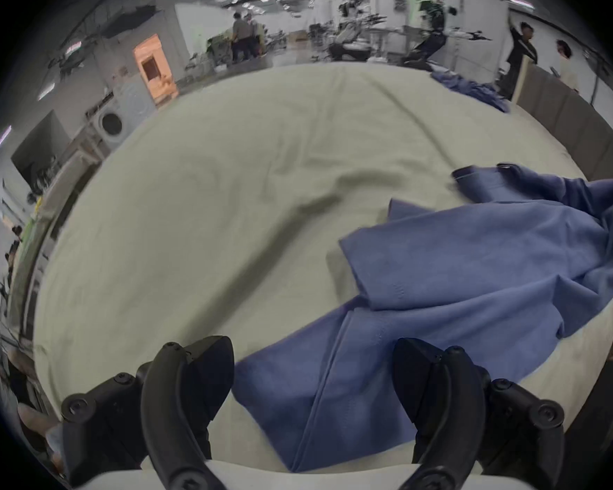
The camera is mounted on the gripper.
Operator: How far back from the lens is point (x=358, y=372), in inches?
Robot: 4.5
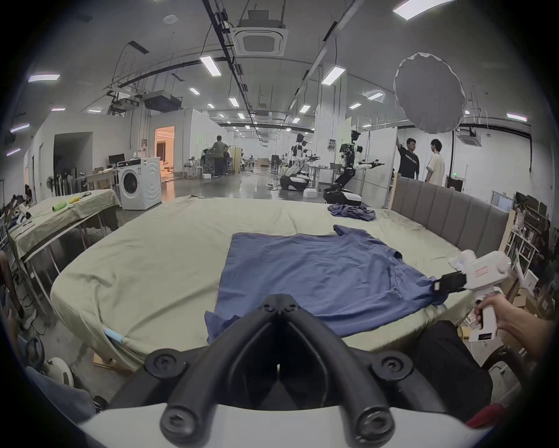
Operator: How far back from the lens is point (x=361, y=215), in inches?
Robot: 39.5
